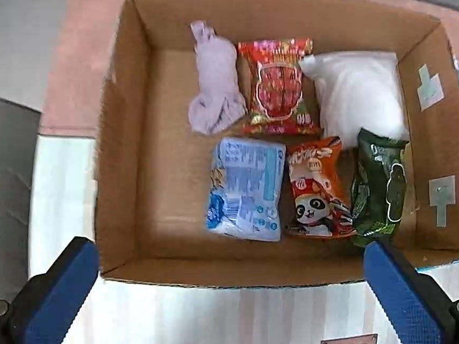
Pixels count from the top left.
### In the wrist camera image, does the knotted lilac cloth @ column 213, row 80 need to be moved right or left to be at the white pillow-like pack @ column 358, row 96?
right

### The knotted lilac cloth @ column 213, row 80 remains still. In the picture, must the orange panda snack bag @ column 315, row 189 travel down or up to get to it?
up

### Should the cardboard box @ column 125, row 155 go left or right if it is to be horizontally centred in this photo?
right

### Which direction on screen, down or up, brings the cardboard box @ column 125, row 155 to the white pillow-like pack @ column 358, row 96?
up

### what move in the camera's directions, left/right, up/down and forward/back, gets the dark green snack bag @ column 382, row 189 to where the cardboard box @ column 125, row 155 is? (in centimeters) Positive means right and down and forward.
[-23.6, -3.3, 0.8]

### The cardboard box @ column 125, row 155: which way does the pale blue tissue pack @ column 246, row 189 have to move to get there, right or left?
left

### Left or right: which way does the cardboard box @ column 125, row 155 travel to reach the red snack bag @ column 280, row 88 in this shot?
right

